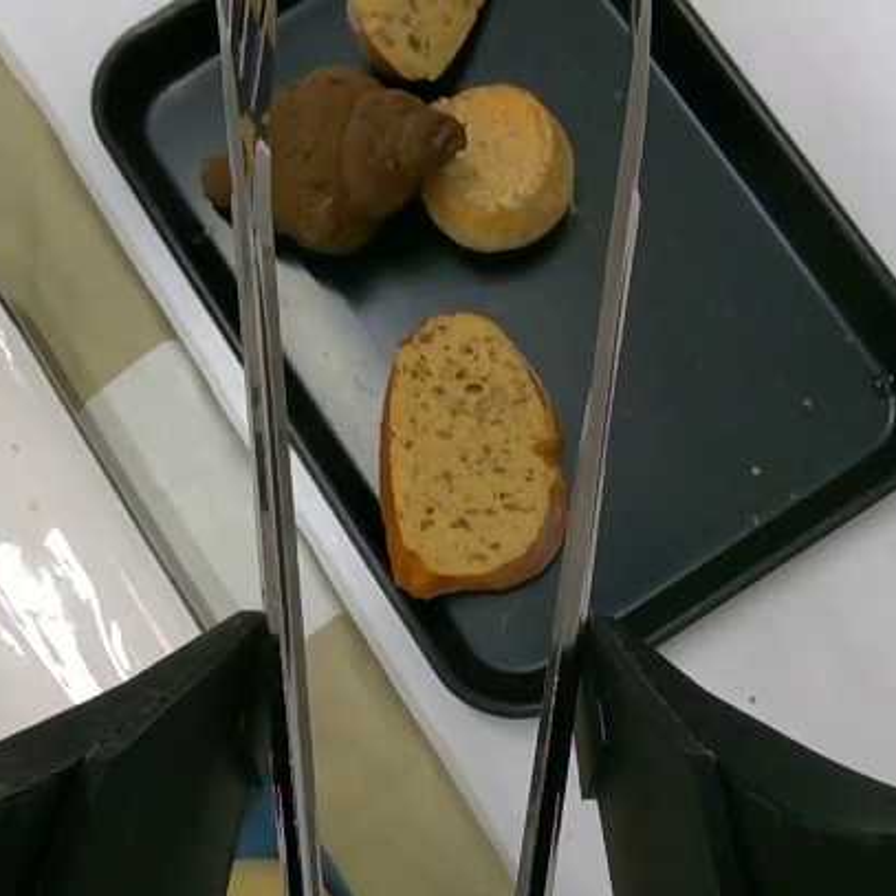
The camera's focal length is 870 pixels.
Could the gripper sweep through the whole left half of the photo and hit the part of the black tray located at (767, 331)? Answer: No
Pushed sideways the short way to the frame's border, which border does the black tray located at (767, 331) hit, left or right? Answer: Right
